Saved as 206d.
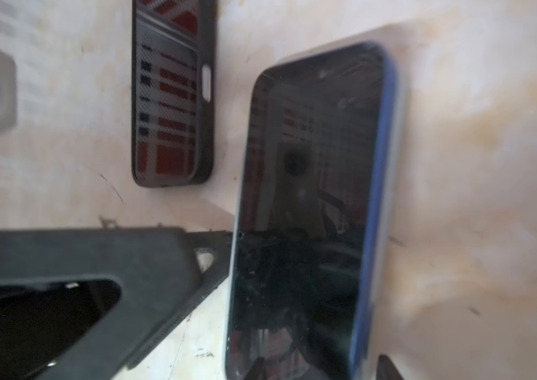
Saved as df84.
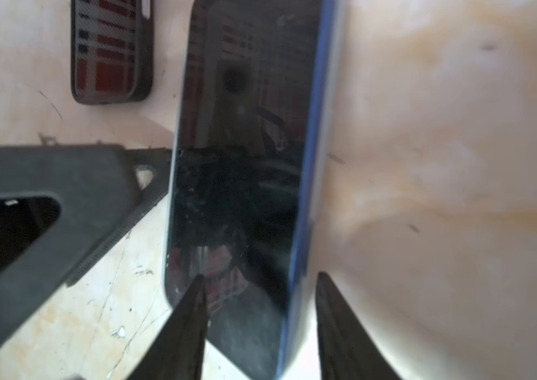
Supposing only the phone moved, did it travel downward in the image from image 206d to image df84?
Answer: No
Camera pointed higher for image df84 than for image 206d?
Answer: No
